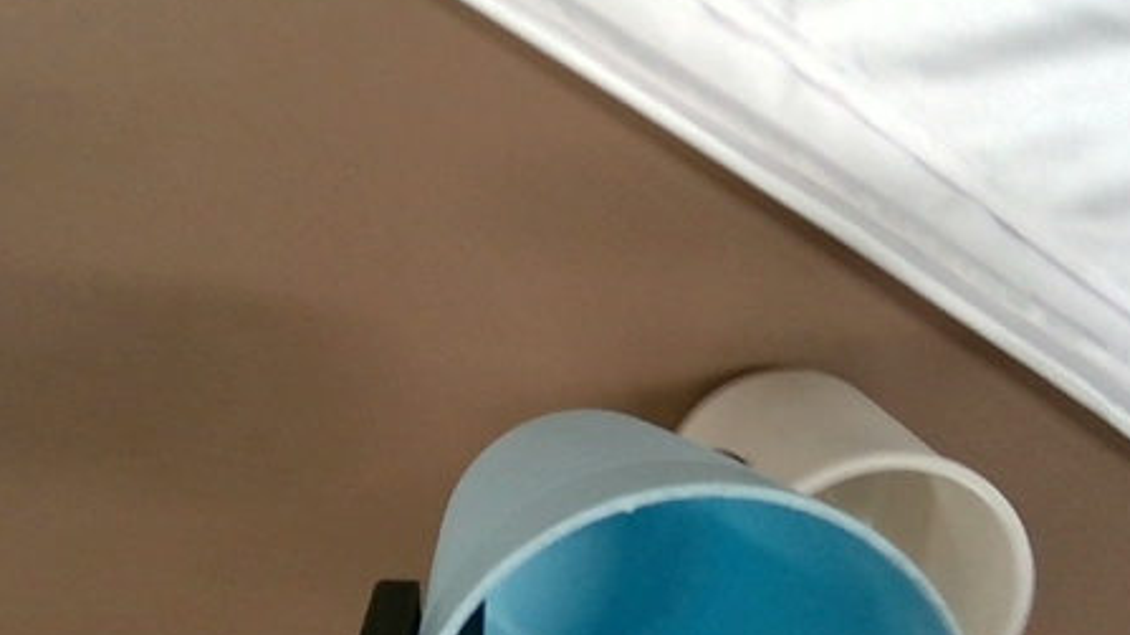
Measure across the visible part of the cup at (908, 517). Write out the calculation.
Physical size ≈ 11.0 cm
Edges: (739, 381), (1028, 614)
Size in the image = √((1028 − 739)² + (614 − 381)²) = 371 px
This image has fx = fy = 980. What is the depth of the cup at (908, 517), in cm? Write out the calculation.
Depth = focal length × physical size ÷ size in the image = 980 × 11.0 ÷ 371 = 29.1 cm
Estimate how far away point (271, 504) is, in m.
0.350
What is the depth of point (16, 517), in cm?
34.6
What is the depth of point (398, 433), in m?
0.346
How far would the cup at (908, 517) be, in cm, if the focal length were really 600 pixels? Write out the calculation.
Depth = focal length × physical size ÷ size in the image = 600 × 11.0 ÷ 371 = 17.8 cm
